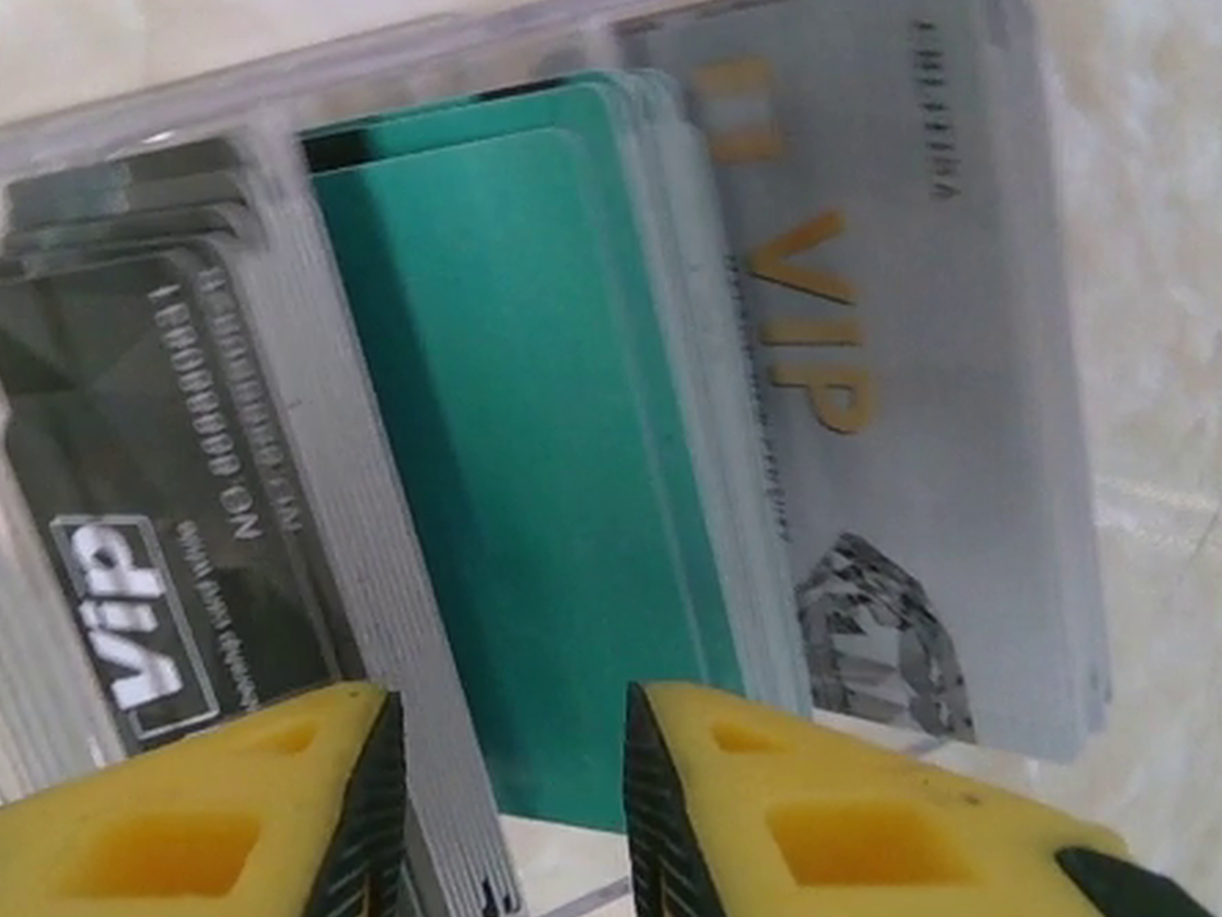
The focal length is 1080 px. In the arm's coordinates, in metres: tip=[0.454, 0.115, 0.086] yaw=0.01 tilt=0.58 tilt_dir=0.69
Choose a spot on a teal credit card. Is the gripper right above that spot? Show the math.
Teal credit card: at (484, 218)
Where the gripper would land: (431, 656)
Error right in the picture ~ 0.006 m
Error up in the picture ~ 0.045 m
Picture right, in the arm's axes = (cos(yaw), sin(yaw)) = (cos(0.01), sin(0.01)) = (1.000, 0.010)
Picture up, in the arm's axes = (-sin(yaw), cos(yaw)) = (-0.010, 1.000)
Move = error right * picture right + error up * picture up = 0.006 * (1.000, 0.010) + 0.045 * (-0.010, 1.000) = (0.006, 0.045) m
New position = tip + move = (0.454, 0.115) + (0.006, 0.045) = (0.460, 0.160) m
Distance to move = sqrt(0.006**2 + 0.045**2) = 0.045 m
Lined up (within 0.02 m)? 0.045 >= 0.02, so no
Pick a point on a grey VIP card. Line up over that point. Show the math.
Grey VIP card: at (849, 94)
Where the gripper would land: (431, 656)
Error right in the picture ~ 0.042 m
Error up in the picture ~ 0.058 m
Picture right, in the arm's axes = (cos(yaw), sin(yaw)) = (cos(0.01), sin(0.01)) = (1.000, 0.010)
Picture up, in the arm's axes = (-sin(yaw), cos(yaw)) = (-0.010, 1.000)
Move = error right * picture right + error up * picture up = 0.042 * (1.000, 0.010) + 0.058 * (-0.010, 1.000) = (0.041, 0.058) m
New position = tip + move = (0.454, 0.115) + (0.041, 0.058) = (0.495, 0.173) m
Distance to move = sqrt(0.041**2 + 0.058**2) = 0.071 m
Lined up to begin with (within 0.02 m)? 0.071 >= 0.02, so no
